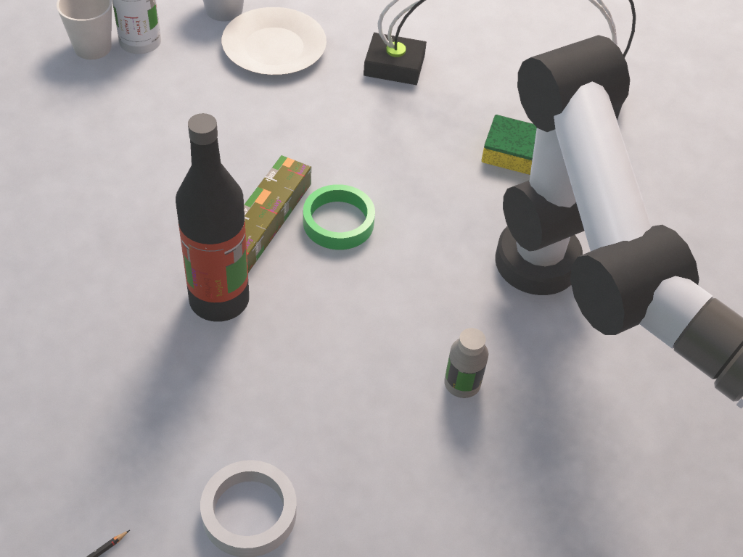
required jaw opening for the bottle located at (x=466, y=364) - 4 cm
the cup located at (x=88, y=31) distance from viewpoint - 154 cm
